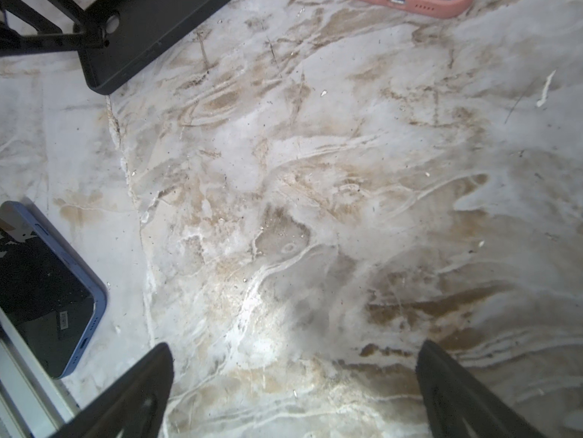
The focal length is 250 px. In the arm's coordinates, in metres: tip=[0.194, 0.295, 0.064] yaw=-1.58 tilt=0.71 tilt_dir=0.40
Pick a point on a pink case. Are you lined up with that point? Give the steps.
Pink case: pixel (419, 4)
Spot straight below the gripper: (322, 324)
Offset right in the image: about 0.061 m
Offset up in the image: about 0.163 m
Image right, in the arm's axes = (cos(yaw), sin(yaw)) = (cos(-1.58), sin(-1.58)) = (-0.009, -1.000)
Image up, in the arm's axes = (-sin(yaw), cos(yaw)) = (1.000, -0.009)
Move = offset right * image right + offset up * image up = 0.061 * (-0.009, -1.000) + 0.163 * (1.000, -0.009) = (0.162, -0.062) m
Target = tip + move = (0.194, 0.295) + (0.162, -0.062) = (0.356, 0.233) m
Length of the move = sqrt(0.162^2 + (-0.062)^2) = 0.173 m
Lined up (within 0.02 m)? 0.173 >= 0.02, so no
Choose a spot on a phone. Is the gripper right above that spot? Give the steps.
Phone: pixel (48, 293)
Spot straight below the gripper: (322, 324)
Offset right in the image: about -0.214 m
Offset up in the image: about 0.010 m
Image right, in the arm's axes = (cos(yaw), sin(yaw)) = (cos(-1.58), sin(-1.58)) = (-0.009, -1.000)
Image up, in the arm's axes = (-sin(yaw), cos(yaw)) = (1.000, -0.009)
Move = offset right * image right + offset up * image up = -0.214 * (-0.009, -1.000) + 0.010 * (1.000, -0.009) = (0.012, 0.214) m
Target = tip + move = (0.194, 0.295) + (0.012, 0.214) = (0.206, 0.509) m
Length of the move = sqrt(0.012^2 + 0.214^2) = 0.214 m
Lined up (within 0.02 m)? 0.214 >= 0.02, so no
